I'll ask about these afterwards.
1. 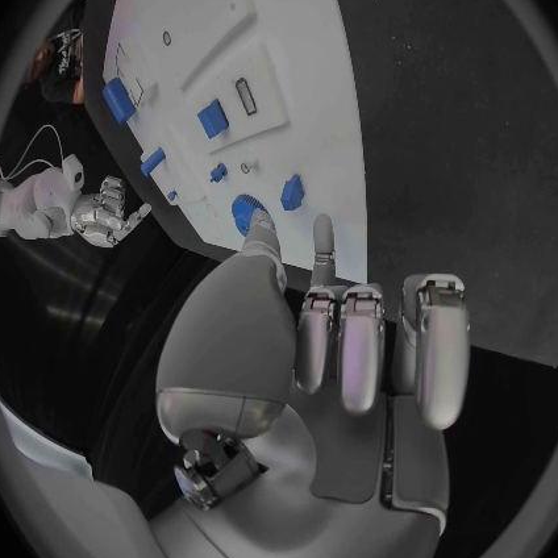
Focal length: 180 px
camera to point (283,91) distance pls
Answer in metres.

0.098 m

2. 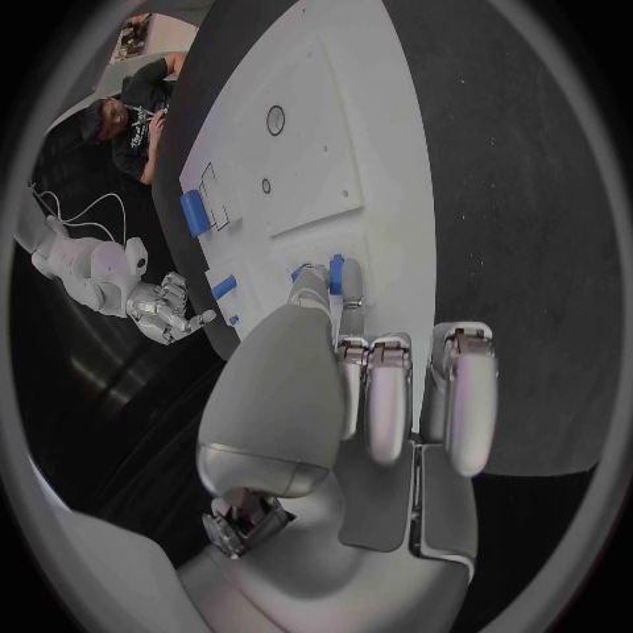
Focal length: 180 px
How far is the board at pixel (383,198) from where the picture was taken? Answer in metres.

0.111 m

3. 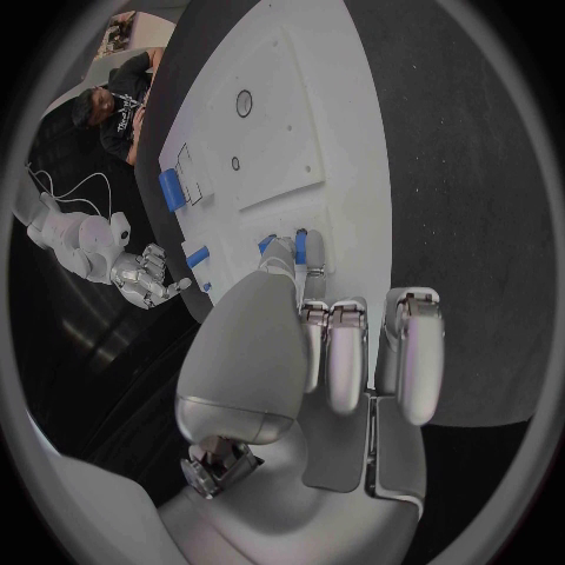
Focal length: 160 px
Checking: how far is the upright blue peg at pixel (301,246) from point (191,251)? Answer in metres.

0.258 m

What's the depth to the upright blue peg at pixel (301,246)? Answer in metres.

0.133 m

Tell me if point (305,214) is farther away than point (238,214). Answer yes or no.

no

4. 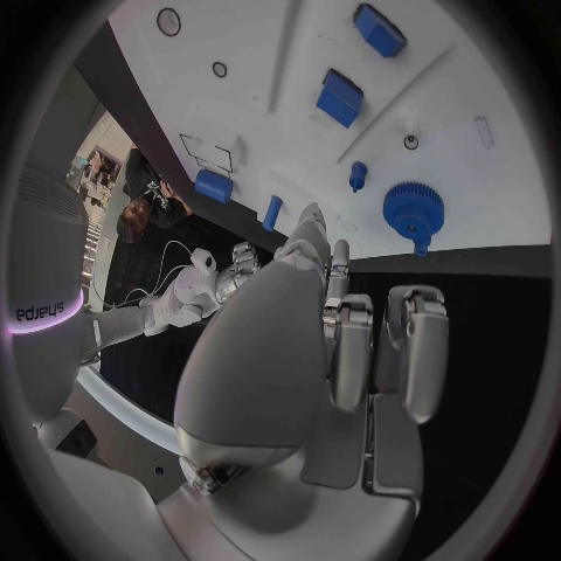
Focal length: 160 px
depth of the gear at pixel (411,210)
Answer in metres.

0.102 m

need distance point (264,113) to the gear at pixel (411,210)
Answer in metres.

0.142 m

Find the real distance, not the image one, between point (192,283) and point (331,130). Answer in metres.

0.344 m

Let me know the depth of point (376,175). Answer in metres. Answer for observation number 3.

0.094 m

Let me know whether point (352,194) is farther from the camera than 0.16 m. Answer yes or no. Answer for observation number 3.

no

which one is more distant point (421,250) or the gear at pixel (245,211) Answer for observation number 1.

the gear at pixel (245,211)

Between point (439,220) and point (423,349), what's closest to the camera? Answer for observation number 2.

point (439,220)

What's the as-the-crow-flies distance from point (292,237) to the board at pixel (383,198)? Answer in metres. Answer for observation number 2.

0.096 m

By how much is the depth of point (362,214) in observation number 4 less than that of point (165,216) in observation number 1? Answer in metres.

0.331 m

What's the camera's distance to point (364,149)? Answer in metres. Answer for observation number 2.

0.101 m

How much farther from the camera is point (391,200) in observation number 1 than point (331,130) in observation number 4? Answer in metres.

0.026 m

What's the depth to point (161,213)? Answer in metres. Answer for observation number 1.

0.509 m

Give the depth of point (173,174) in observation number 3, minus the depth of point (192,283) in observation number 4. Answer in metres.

-0.104 m

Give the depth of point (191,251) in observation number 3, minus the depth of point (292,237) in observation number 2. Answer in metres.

0.115 m

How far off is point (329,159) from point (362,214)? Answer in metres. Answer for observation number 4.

0.084 m

